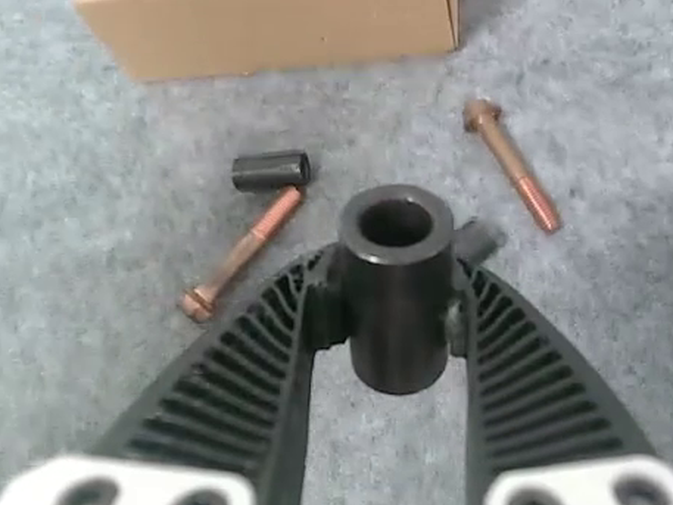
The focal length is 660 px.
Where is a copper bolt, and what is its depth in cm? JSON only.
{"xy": [482, 115], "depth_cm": 32.3}
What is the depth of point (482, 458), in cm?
8.4
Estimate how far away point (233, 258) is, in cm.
30.4
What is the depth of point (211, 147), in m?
0.351
